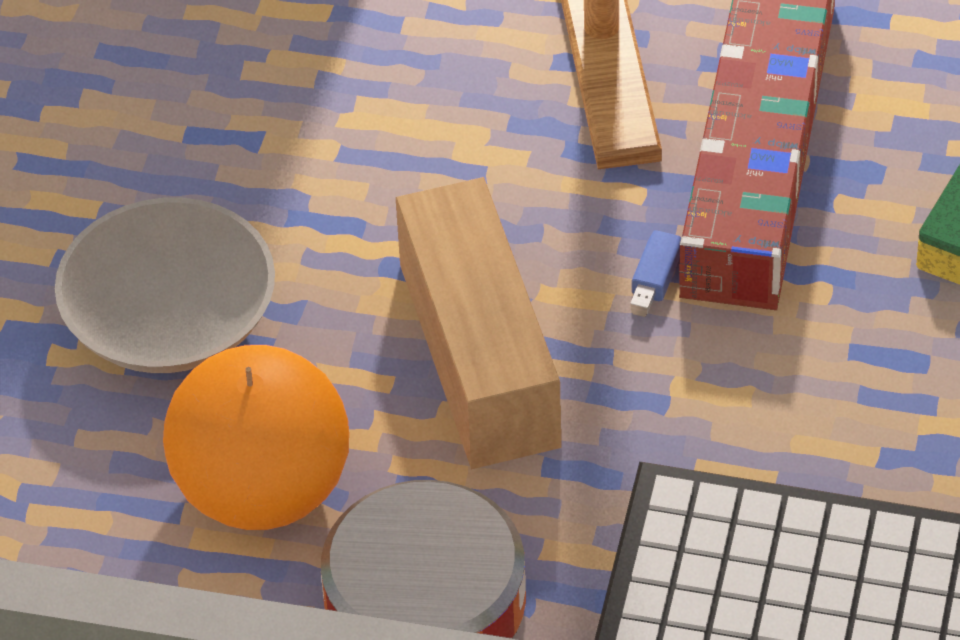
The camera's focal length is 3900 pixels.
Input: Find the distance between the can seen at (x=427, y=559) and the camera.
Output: Around 5.3 ft.
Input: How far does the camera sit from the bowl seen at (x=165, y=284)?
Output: Around 5.8 ft.
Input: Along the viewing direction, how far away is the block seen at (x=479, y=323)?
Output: Around 5.5 ft.
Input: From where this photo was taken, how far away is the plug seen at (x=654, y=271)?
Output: Around 5.7 ft.
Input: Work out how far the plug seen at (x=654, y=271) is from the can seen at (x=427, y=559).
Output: Around 0.7 ft.
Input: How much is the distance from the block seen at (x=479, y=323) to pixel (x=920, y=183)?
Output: Around 0.8 ft.
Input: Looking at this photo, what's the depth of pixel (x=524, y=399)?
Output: Around 5.5 ft.
